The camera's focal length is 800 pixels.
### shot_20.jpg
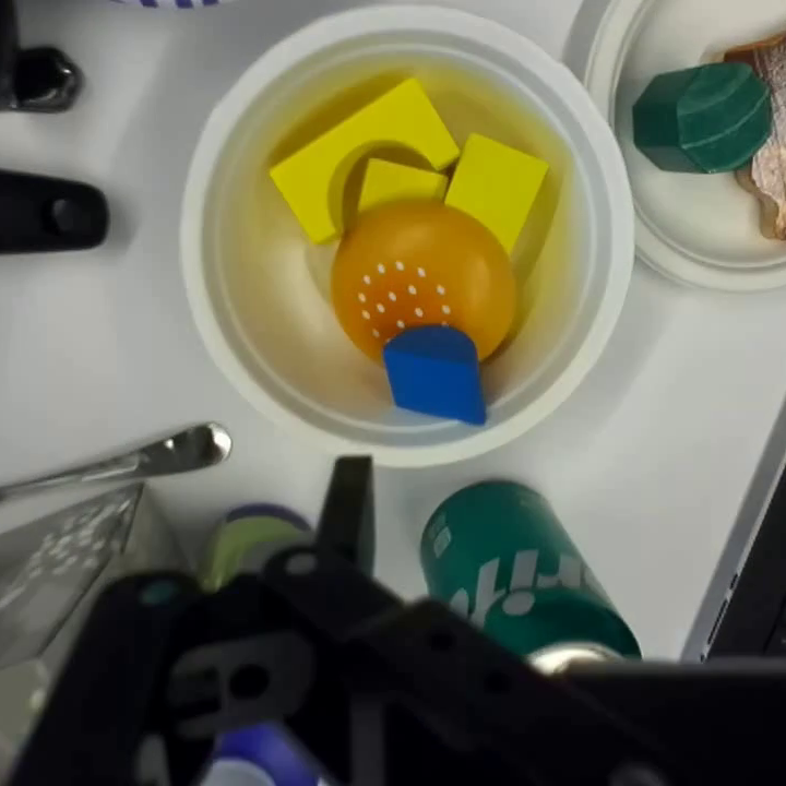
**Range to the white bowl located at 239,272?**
0.276 meters or so.

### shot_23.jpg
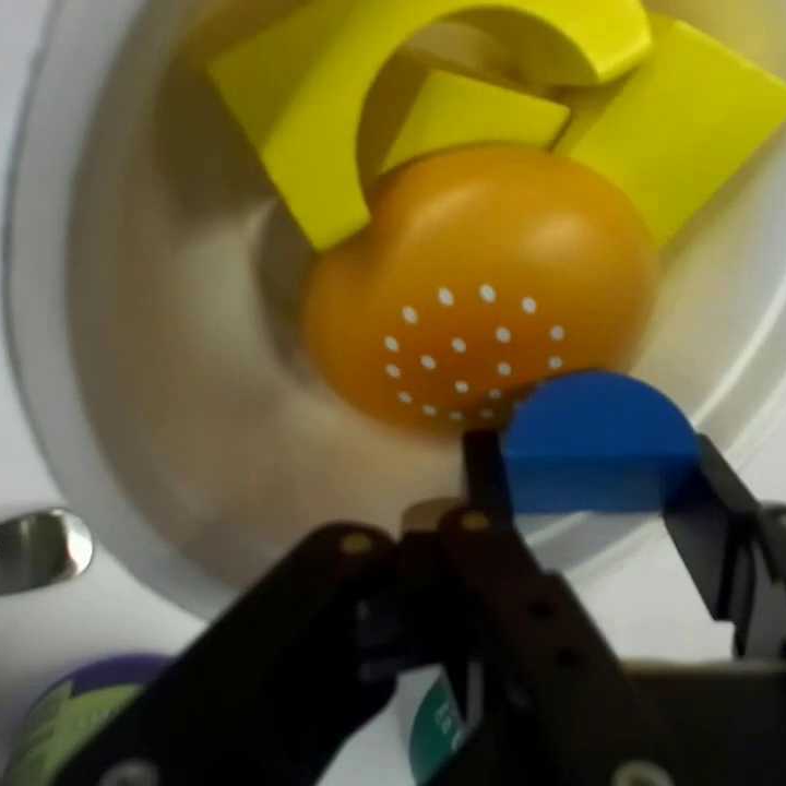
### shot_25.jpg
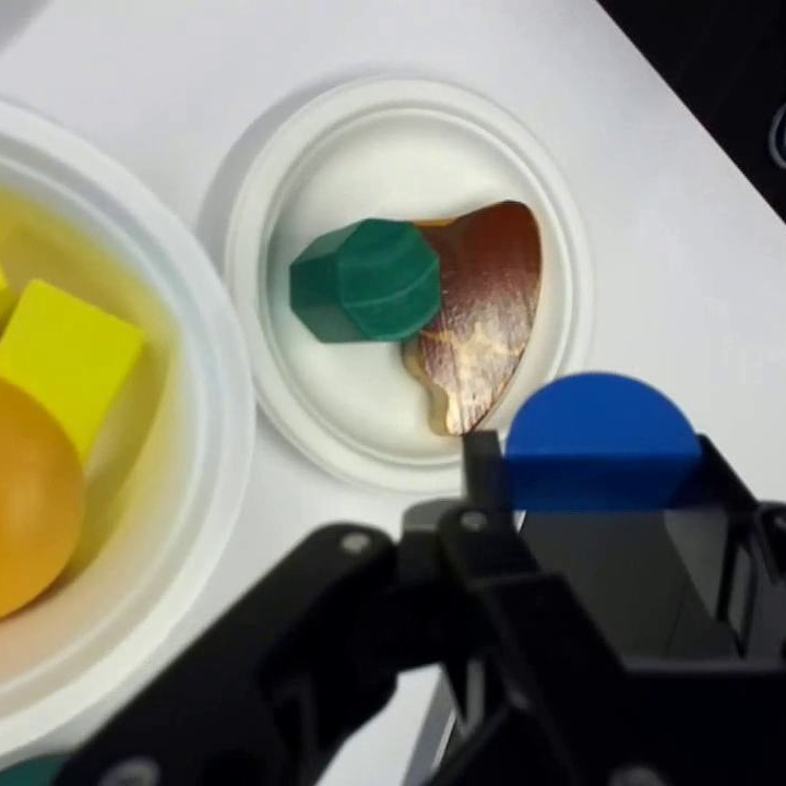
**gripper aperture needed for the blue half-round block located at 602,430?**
Best guess: 0.039 meters.

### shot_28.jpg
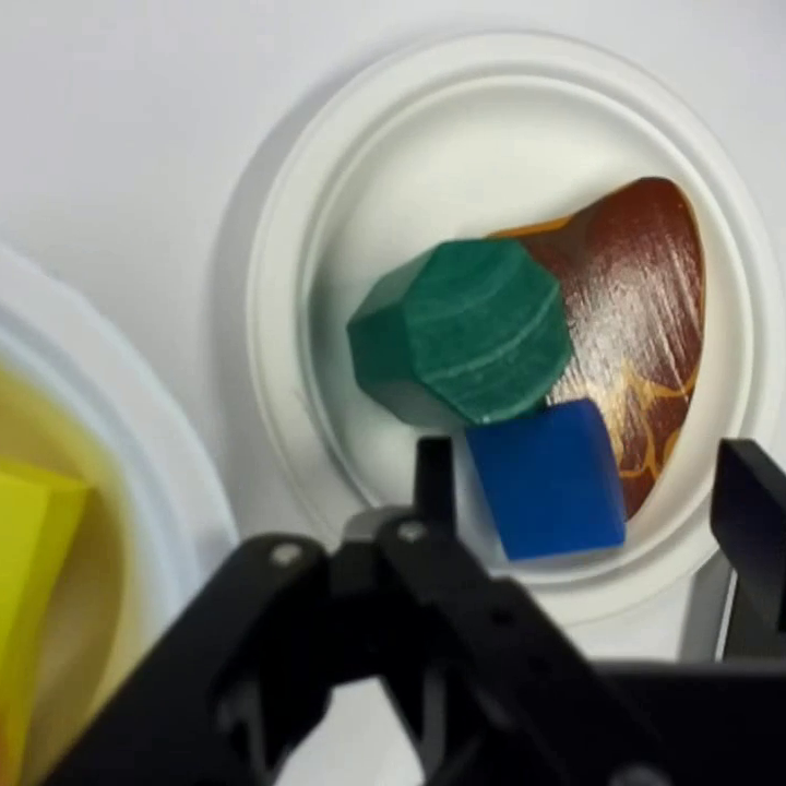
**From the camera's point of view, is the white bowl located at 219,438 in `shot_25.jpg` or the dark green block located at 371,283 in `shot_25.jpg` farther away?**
The dark green block lies farther out.

